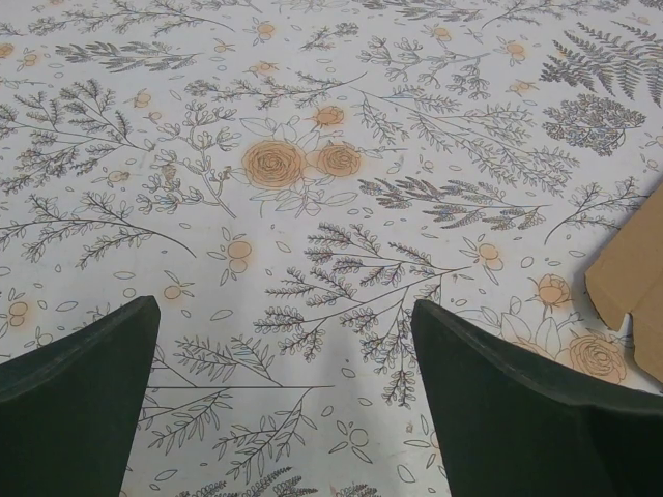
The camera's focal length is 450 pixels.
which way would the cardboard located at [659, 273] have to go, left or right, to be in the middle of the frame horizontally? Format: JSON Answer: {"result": "left"}
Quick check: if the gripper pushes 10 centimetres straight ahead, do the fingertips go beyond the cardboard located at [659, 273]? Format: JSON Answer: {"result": true}
